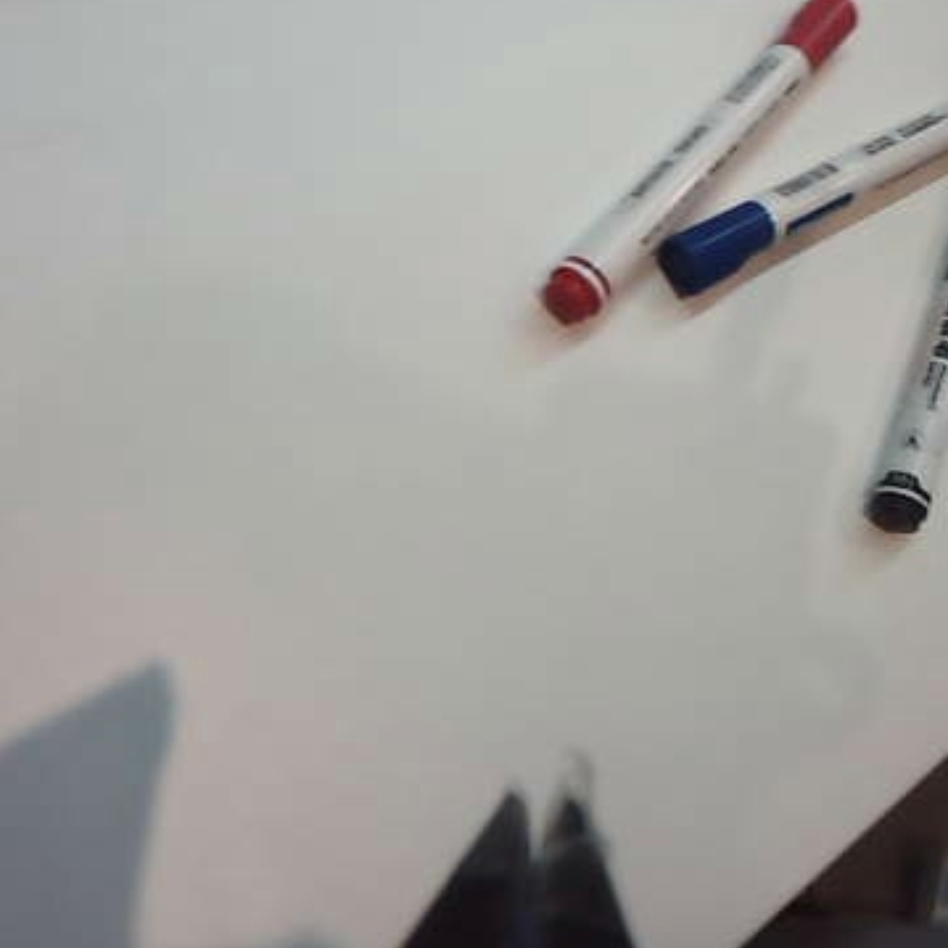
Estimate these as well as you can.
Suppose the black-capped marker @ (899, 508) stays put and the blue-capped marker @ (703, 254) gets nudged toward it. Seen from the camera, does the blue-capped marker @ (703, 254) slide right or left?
right

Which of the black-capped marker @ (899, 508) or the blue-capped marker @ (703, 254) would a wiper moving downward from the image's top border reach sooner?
the blue-capped marker

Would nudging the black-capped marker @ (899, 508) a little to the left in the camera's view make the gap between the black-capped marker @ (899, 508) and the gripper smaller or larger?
smaller

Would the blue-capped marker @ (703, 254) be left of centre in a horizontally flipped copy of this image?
yes

